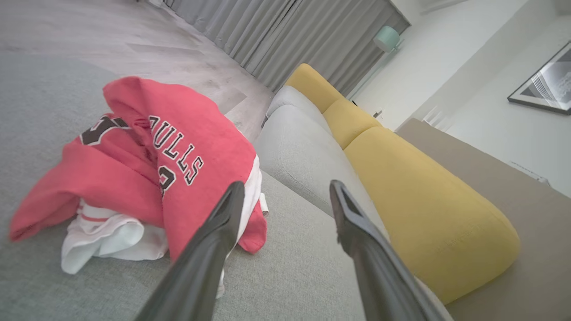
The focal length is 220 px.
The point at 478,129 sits 153 cm from the camera.
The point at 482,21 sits 174 cm from the camera.
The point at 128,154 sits 17 cm from the camera.
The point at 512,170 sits 95 cm from the camera.
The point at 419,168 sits 100 cm from the camera.
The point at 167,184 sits 16 cm from the camera.
